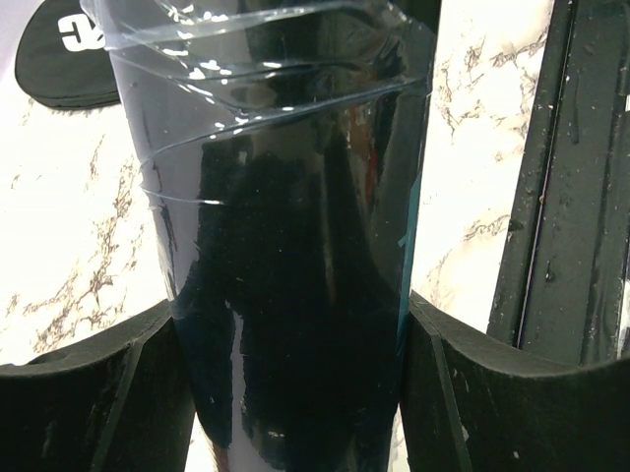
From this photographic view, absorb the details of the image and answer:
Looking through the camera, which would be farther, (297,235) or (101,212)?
(101,212)

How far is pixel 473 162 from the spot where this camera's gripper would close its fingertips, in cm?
25.8

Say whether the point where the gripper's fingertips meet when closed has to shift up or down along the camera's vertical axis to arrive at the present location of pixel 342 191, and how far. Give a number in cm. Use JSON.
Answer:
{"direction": "up", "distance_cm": 2.9}

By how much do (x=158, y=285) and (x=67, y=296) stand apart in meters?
0.12

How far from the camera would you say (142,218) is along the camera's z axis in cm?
42.2

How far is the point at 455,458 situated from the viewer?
81 millimetres

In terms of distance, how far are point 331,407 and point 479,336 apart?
0.04 metres

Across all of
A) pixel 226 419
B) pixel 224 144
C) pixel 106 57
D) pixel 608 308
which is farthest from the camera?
pixel 106 57

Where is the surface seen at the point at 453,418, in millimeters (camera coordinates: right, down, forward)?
(29, 38, 82)

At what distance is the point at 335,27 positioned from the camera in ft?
0.21

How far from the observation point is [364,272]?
0.285 feet

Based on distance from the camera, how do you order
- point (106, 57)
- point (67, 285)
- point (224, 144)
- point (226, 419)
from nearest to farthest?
point (224, 144)
point (226, 419)
point (67, 285)
point (106, 57)

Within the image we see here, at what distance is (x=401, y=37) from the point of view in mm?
70

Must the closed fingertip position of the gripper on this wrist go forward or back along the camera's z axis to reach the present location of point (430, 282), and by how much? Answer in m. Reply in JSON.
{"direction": "forward", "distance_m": 0.173}

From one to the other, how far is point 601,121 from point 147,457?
39.9 cm

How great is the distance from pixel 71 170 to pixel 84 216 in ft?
0.24

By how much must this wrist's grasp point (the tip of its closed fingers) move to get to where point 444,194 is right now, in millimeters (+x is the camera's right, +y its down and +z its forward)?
(119, -60, 192)

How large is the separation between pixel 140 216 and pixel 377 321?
0.39 m

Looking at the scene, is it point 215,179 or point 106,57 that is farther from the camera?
point 106,57

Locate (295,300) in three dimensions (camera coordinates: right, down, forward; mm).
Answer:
(-5, 13, 85)

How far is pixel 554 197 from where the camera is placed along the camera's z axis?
1.044 ft

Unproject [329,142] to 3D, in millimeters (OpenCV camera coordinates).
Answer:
(2, -19, 73)

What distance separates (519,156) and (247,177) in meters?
0.33

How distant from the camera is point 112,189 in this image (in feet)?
1.46

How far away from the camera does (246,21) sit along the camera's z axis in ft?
0.21

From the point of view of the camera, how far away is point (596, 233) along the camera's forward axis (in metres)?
0.30

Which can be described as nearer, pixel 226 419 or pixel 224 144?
pixel 224 144
